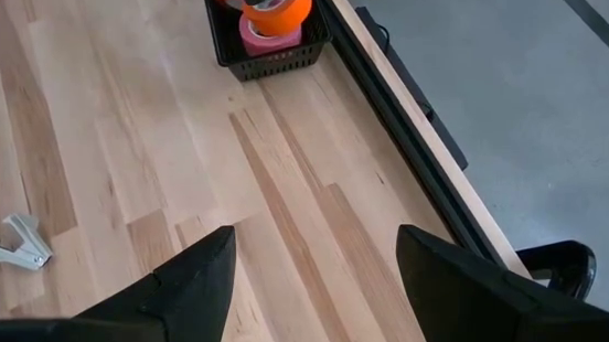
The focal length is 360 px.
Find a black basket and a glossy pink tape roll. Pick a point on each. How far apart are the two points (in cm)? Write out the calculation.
Black basket: pixel (250, 67), depth ≈ 36.2 cm
Glossy pink tape roll: pixel (260, 44), depth ≈ 34.6 cm
Difference in the image plane ≈ 2.1 cm
Depth difference = 36.2 - 34.6 = 1.6 cm
Straight-line distance = √(difference in the image plane² + depth difference²) = √(2.1² + 1.6²) = 2.6 cm
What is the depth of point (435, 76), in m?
1.344
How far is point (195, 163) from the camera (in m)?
0.365
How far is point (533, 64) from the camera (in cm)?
134.2
